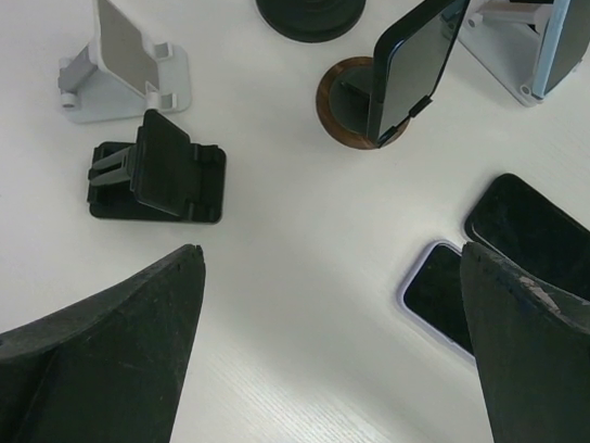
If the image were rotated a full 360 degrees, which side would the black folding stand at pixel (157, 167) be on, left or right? Left
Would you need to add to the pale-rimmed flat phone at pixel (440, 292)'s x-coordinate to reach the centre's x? No
